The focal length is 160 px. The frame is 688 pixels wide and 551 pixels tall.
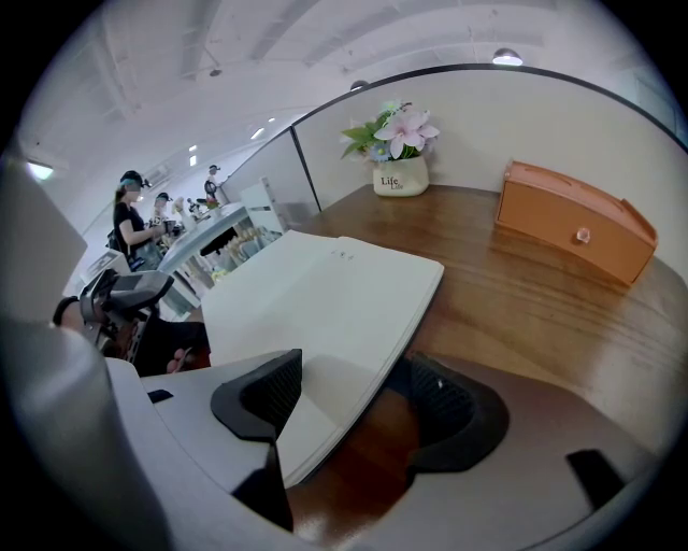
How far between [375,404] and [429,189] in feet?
1.27

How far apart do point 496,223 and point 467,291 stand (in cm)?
14.8

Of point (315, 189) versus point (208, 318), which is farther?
point (315, 189)

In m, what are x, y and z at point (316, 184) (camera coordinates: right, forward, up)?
(-0.143, 0.592, 0.351)

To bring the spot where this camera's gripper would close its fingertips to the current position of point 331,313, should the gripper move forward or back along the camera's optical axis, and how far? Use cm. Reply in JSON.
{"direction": "forward", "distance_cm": 2.5}

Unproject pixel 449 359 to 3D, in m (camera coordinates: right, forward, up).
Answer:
(0.068, 0.095, -0.061)

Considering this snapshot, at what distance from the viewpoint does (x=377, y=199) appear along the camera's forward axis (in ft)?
1.11

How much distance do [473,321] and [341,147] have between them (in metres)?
0.54

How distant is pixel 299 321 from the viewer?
0.439 ft

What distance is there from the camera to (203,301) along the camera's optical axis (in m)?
0.16

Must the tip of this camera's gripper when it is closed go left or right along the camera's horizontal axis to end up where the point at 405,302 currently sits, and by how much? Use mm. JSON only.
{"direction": "right", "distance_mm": 48}

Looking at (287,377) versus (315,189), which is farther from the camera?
(315,189)

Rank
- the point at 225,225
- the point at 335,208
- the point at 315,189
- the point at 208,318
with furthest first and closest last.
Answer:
the point at 225,225 → the point at 315,189 → the point at 335,208 → the point at 208,318

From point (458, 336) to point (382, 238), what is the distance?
0.513ft

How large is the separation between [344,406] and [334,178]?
23.66 inches

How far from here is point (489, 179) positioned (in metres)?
0.25

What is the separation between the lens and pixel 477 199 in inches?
9.64

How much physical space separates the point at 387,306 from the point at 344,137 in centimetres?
34.5

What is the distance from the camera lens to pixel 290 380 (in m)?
0.07

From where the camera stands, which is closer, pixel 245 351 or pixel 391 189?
pixel 245 351

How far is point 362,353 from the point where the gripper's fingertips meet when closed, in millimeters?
15

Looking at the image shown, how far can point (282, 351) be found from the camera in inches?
4.46

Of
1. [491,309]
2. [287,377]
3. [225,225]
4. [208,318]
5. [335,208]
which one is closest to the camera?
[287,377]

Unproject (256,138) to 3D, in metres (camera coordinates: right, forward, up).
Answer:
(-2.689, 3.364, 3.764)

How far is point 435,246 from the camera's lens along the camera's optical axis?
181mm

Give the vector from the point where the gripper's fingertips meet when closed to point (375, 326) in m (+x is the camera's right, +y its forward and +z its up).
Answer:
(0.024, 0.006, 0.014)

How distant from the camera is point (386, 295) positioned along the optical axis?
13.1cm
